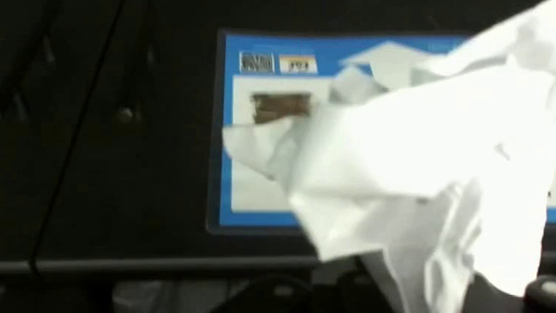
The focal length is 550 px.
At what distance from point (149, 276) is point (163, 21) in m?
0.275

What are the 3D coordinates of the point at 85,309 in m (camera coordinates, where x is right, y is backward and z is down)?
(-0.111, -0.310, 0.088)

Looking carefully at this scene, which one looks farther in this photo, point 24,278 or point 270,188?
point 270,188

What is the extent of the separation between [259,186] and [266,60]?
151 mm

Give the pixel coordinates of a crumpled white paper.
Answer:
(435, 170)

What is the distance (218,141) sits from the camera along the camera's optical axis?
37.1cm

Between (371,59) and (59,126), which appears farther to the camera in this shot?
(371,59)

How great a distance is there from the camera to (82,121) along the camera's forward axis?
0.386 m

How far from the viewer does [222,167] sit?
35.2 centimetres

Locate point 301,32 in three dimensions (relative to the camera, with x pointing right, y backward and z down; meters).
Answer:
(0.021, -0.493, -0.111)

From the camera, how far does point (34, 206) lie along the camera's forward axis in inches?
12.68

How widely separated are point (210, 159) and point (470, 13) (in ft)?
1.068

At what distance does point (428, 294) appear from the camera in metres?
0.120

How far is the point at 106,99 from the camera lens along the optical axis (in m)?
0.406

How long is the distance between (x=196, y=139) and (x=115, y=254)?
0.105 m

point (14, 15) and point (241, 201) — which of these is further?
point (14, 15)

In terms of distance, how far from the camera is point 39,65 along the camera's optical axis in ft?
1.434

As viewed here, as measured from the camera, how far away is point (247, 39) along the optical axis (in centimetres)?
48.0
